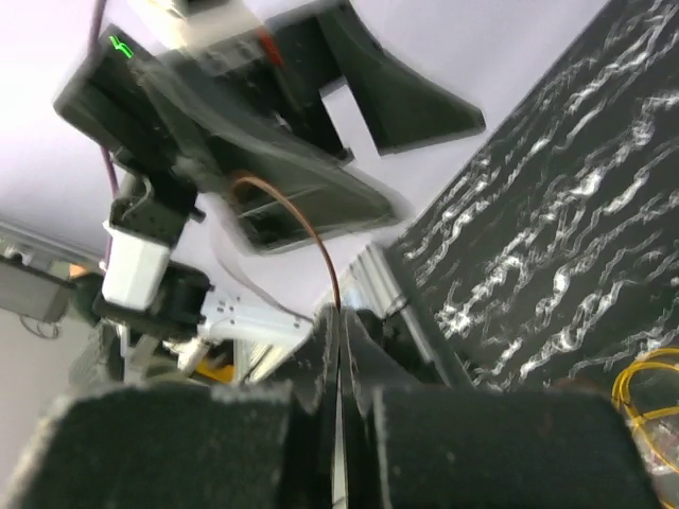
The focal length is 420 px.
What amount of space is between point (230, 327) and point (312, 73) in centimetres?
39.2

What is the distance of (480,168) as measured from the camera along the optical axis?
72.9 cm

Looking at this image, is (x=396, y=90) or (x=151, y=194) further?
(x=151, y=194)

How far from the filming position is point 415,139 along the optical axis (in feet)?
0.791

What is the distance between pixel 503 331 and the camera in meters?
0.562

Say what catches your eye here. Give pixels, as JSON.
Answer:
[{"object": "thin red-brown cable", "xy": [318, 242]}]

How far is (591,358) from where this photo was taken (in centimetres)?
45.9

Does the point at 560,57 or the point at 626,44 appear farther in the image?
the point at 560,57

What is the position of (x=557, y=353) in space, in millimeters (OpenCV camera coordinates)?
(255, 113, 492)

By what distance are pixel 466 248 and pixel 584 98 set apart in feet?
0.922

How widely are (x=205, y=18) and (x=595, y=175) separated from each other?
527 millimetres

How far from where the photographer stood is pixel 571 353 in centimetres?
48.0

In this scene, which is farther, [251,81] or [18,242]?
[18,242]

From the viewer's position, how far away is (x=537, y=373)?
0.501m

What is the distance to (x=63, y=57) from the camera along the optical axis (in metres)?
0.597

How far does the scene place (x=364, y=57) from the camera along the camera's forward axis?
23.0cm

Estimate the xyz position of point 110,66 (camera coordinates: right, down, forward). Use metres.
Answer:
(-0.136, -0.113, 0.240)

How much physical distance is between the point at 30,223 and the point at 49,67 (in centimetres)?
28.6
